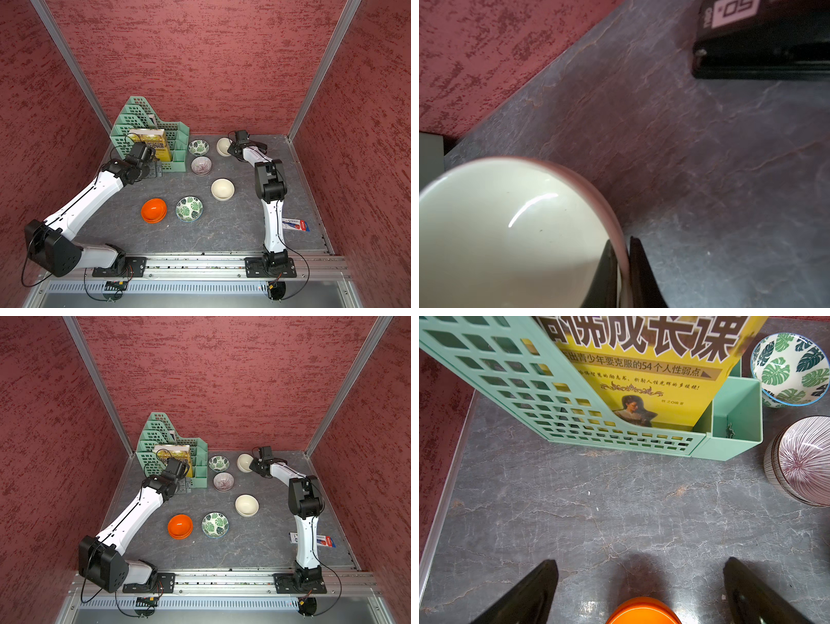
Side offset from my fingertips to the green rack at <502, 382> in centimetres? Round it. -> Left 13 cm
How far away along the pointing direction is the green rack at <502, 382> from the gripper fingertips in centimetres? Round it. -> 12 cm
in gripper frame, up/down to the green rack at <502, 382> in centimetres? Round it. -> Up 8 cm
